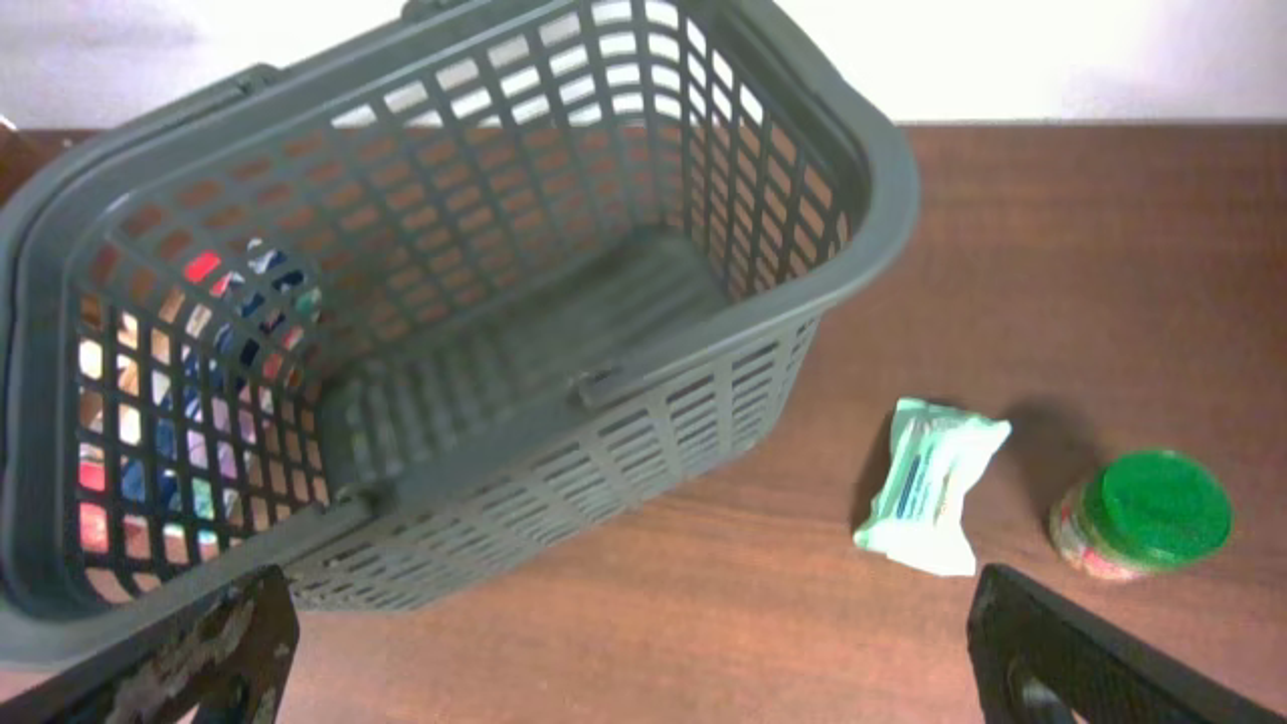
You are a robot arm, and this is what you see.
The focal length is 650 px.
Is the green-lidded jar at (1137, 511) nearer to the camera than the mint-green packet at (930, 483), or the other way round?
green-lidded jar

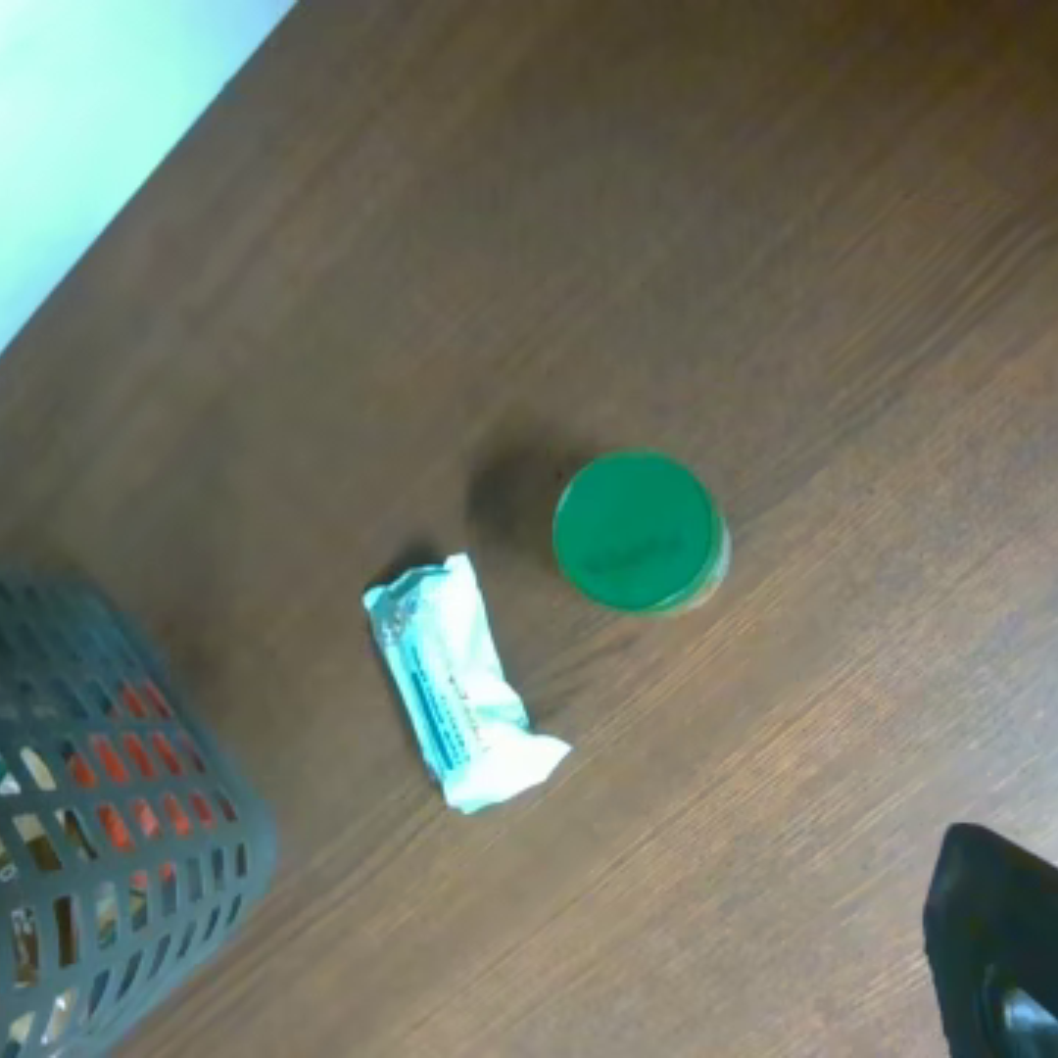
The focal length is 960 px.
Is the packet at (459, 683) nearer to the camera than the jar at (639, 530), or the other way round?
jar

